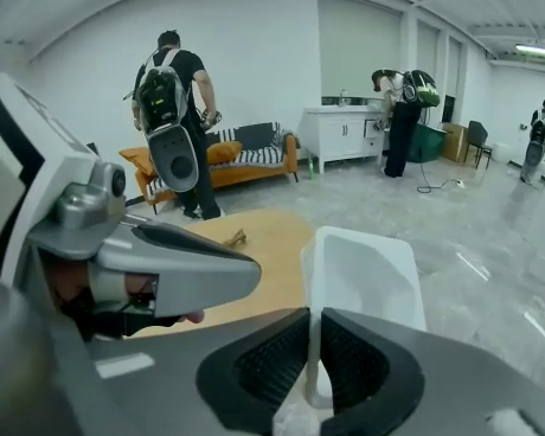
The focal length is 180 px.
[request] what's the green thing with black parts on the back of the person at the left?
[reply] it's a backpack.
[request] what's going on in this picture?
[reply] a gripper's black jaws are close to a white plastic bin by a light wooden surface, while people wearing backpacks stand around a big room with a shiny grey floor.
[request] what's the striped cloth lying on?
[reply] it's draped on the sofa against the wall.
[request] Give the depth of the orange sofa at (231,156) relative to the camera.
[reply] 5.6 feet.
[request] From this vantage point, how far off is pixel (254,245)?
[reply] 1.8 feet.
